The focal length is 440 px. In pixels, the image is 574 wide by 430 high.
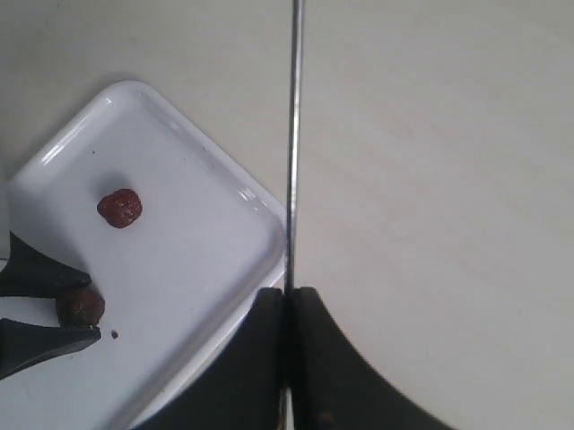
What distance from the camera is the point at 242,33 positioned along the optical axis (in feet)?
1.07

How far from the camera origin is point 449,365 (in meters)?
0.24

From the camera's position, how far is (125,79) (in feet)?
1.11

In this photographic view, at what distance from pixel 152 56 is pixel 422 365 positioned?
0.927 ft

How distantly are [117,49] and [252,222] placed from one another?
0.18 m

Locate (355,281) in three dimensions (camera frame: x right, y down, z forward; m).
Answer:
(0.041, 0.049, 0.259)

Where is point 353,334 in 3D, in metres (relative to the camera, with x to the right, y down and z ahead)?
(0.039, 0.078, 0.251)

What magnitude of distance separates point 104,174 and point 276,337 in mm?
262

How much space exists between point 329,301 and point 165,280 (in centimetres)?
10.5

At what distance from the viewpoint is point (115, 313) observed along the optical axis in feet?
0.93

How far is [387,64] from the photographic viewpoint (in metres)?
0.30

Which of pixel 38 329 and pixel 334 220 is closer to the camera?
pixel 38 329

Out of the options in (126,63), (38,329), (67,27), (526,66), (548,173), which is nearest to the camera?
(38,329)

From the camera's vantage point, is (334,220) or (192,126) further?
(192,126)

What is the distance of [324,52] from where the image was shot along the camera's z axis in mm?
309

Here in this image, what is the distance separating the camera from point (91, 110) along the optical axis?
1.064 feet

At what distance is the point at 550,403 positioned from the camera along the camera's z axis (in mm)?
222

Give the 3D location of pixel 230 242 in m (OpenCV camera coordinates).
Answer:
(-0.035, 0.029, 0.280)

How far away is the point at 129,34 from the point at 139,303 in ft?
0.69

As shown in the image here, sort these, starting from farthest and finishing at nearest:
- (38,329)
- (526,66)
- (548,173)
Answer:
(526,66) → (548,173) → (38,329)

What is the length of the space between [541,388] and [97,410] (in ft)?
0.81

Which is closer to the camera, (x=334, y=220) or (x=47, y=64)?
(x=334, y=220)

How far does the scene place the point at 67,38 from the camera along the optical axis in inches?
14.27
